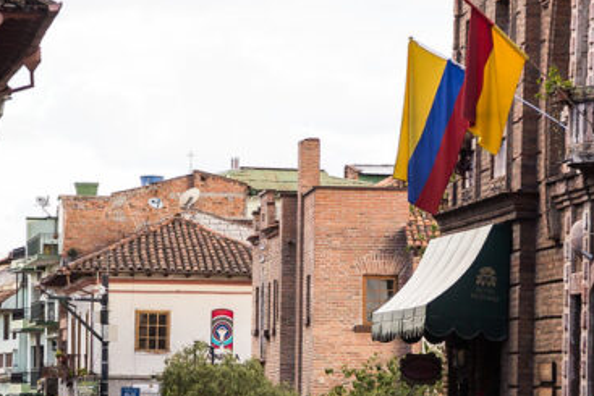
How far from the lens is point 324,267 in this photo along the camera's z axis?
66.6 m

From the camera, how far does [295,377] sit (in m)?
69.2

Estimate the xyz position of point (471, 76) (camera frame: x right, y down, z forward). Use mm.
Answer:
(2225, -1544, 26053)

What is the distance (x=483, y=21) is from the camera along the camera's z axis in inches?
1019

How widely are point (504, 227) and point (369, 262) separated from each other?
3783 centimetres

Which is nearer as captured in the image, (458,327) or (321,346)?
(458,327)

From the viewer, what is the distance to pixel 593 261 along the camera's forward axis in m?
25.9

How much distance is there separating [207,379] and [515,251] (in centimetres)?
3380

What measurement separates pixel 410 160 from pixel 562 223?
2.40 meters

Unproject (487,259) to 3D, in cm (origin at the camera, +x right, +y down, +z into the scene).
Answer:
(272, 88, 2907)

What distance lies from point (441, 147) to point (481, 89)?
167 centimetres

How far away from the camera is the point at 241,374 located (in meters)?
62.6

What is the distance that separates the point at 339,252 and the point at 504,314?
3760 cm

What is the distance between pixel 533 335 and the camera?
28.6m

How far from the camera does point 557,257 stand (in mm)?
27470

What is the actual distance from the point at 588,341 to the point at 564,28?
4628 millimetres

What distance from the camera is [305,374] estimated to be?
67.5m

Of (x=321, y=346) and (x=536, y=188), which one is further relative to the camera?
(x=321, y=346)

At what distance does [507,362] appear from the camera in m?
29.2

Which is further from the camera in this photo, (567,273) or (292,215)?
(292,215)

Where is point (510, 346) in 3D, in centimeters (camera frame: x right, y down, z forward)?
(304, 212, 2902)
